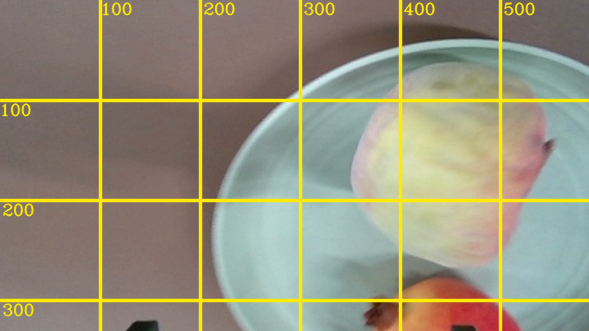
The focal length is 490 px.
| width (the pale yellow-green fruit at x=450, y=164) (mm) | 65 |
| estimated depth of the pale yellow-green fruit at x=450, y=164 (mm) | 172 |
